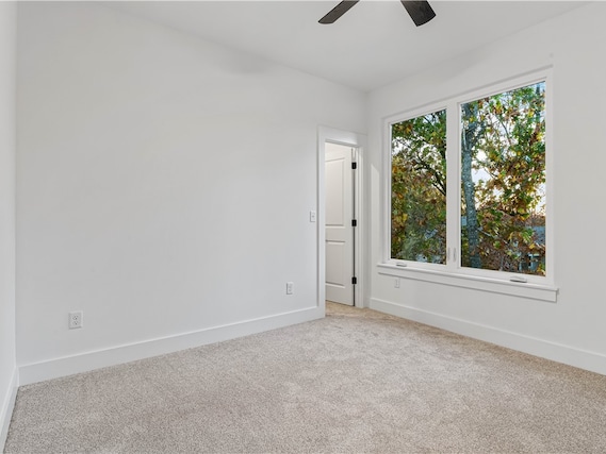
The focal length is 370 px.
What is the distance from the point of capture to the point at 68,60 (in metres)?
2.58

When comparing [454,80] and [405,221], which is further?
[405,221]

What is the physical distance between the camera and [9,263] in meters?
2.14

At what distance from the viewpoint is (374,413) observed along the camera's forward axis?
2.03 metres

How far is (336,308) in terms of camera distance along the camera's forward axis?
14.5ft

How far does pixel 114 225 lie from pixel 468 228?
3.06 m

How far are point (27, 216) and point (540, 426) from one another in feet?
10.6

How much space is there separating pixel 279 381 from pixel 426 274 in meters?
2.01

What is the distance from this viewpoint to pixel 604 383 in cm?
237

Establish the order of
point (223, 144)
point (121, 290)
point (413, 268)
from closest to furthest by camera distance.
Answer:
point (121, 290) → point (223, 144) → point (413, 268)

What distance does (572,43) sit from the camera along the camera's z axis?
268 cm

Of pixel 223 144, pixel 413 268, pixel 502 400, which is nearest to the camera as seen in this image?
pixel 502 400

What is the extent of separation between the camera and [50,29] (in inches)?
99.1

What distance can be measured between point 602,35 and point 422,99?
5.04ft

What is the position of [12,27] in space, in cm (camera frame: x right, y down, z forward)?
(-169, -117, 222)

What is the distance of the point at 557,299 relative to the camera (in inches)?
110

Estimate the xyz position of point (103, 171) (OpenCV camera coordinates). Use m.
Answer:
(-1.43, -0.40, 2.72)

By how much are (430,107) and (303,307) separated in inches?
96.6

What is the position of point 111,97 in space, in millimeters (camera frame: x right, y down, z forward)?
(-1391, -945, 2751)

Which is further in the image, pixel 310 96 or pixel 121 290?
pixel 310 96

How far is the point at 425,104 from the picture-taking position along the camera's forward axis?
3.79 metres

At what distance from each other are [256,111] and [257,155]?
419mm

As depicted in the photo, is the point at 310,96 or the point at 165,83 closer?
the point at 165,83
